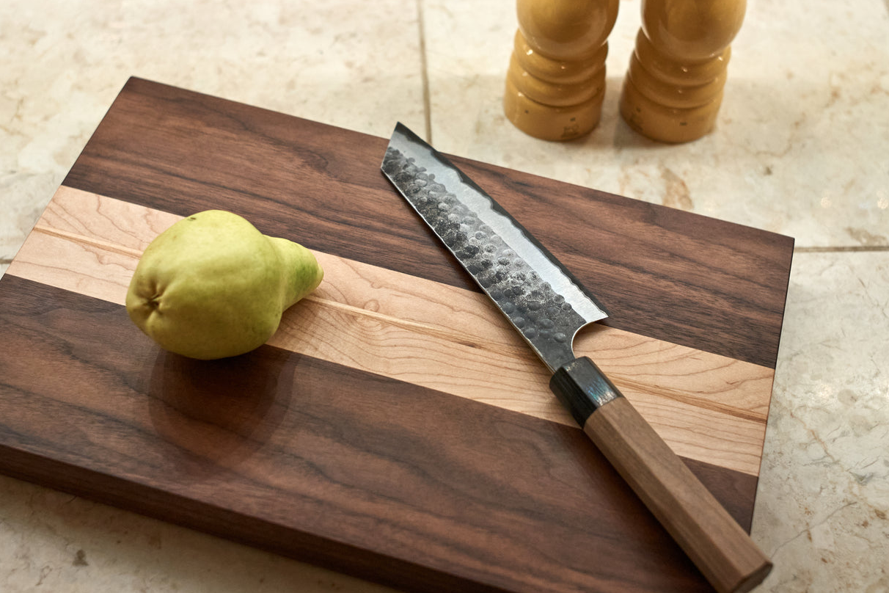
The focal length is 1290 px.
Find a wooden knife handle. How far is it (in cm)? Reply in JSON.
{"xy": [663, 480], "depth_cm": 55.2}
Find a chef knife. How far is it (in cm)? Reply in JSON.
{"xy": [572, 374], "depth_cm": 57.6}
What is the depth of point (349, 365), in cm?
60.0
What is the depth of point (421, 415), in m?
0.587
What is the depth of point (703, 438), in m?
0.585
